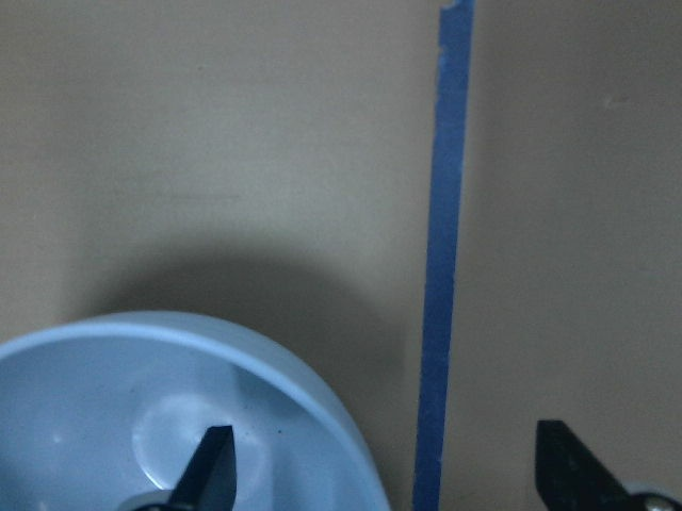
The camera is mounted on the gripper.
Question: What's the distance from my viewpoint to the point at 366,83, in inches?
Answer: 6.3 in

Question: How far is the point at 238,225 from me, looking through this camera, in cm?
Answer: 17.1 cm

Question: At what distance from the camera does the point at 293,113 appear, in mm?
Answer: 162 mm

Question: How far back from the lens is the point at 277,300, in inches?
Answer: 7.0 in

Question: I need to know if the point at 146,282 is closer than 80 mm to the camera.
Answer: nope

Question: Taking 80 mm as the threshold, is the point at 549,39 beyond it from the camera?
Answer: yep

